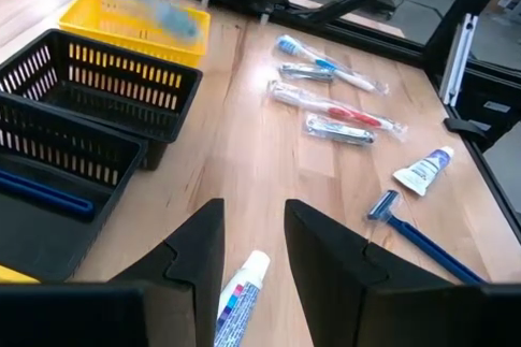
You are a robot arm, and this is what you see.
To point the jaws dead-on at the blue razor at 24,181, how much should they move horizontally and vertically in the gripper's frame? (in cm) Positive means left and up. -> (16.0, -4.9)
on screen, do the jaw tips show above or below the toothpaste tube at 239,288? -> above
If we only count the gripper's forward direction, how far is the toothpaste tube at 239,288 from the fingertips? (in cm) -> 9.0
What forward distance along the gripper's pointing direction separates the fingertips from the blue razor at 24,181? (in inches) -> 5.4
